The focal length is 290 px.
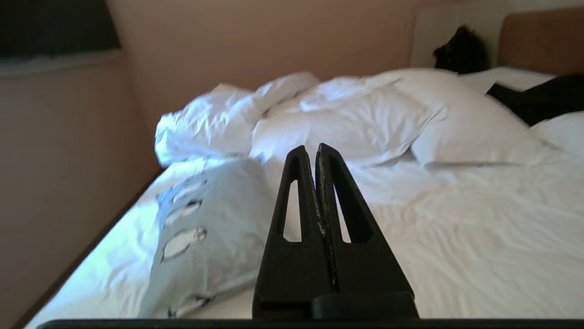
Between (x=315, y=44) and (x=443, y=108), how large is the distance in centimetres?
166.8

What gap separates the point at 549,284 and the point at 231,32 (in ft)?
8.18

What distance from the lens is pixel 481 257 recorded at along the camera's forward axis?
2.098 ft

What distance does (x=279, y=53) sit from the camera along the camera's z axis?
2.50 meters

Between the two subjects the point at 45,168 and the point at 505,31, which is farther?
the point at 505,31

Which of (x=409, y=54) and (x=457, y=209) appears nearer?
(x=457, y=209)

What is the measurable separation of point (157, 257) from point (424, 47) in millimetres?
2620

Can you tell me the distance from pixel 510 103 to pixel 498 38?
0.95 meters

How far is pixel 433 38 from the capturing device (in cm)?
245.3

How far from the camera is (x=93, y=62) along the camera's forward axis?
2.12 m

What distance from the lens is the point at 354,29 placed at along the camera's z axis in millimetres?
2439

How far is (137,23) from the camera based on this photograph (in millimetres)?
2340

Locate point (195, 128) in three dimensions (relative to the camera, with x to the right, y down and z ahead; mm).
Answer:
(-433, -163, 1294)

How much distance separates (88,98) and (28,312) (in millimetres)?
1336

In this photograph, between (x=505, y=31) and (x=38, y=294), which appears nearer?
(x=38, y=294)

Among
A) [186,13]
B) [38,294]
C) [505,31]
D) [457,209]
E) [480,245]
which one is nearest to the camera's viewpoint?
[480,245]

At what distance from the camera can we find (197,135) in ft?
4.26

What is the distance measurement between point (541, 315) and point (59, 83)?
7.884 feet

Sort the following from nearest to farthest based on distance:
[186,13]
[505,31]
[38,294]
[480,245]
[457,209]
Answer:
[480,245]
[457,209]
[38,294]
[505,31]
[186,13]

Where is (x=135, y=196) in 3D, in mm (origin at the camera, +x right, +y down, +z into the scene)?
(-1292, 256, 2390)

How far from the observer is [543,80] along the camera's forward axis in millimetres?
1484

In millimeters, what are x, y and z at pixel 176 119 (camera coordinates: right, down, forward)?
(-524, -204, 1314)

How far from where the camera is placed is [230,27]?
2.40 meters
